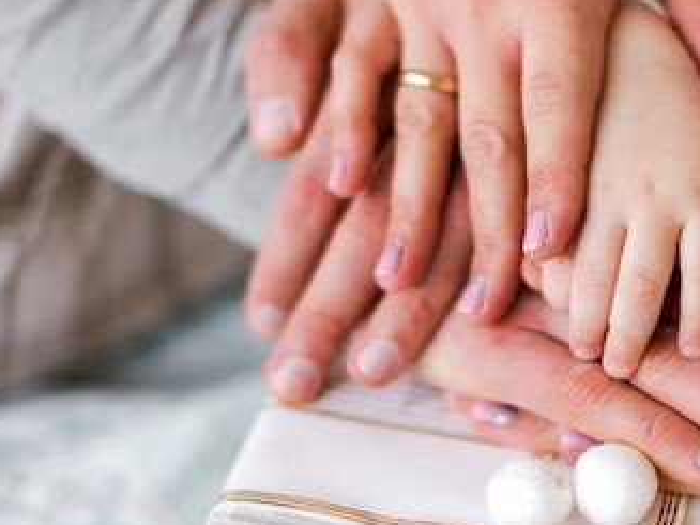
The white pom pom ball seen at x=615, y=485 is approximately 25 millimetres in width.
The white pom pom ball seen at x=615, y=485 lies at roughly 614 millimetres from the camera.
